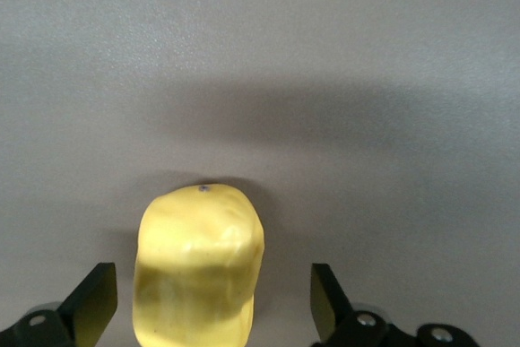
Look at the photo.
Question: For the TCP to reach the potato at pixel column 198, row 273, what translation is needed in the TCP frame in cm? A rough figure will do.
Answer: left 1 cm, then up 2 cm, then back 2 cm

